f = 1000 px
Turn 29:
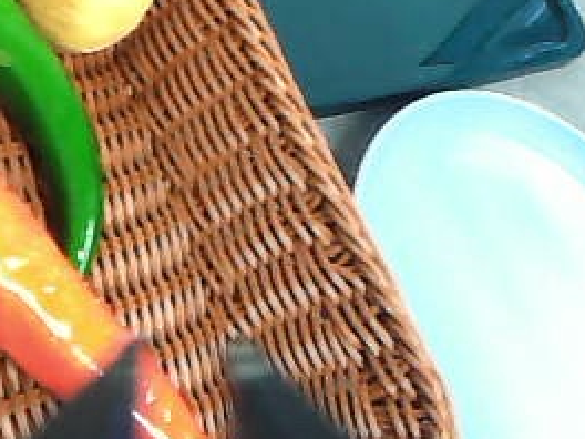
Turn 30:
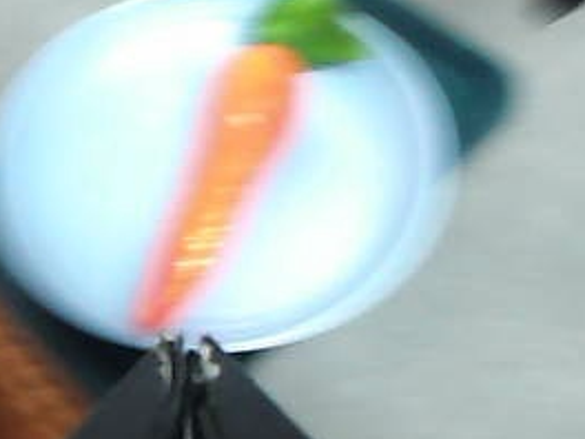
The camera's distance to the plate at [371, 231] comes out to four hundred forty-nine millimetres.
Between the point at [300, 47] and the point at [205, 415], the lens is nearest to the point at [205, 415].
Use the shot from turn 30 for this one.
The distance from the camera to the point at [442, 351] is four hundred twenty-nine millimetres.
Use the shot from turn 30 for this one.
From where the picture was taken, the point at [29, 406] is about three hundred fifty-seven millimetres away.
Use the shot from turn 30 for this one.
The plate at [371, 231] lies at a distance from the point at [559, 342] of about eighty-nine millimetres.
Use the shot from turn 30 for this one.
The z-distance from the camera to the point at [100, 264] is four hundred forty-four millimetres.
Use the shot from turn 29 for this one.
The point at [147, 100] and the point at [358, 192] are ninety-nine millimetres apart.
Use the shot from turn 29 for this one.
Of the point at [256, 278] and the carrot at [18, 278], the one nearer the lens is the carrot at [18, 278].
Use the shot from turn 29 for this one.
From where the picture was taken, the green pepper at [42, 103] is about three hundred twenty-nine millimetres away.
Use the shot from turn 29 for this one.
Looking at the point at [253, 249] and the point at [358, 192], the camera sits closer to the point at [253, 249].
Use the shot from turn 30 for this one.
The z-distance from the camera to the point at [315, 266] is four hundred forty-four millimetres.
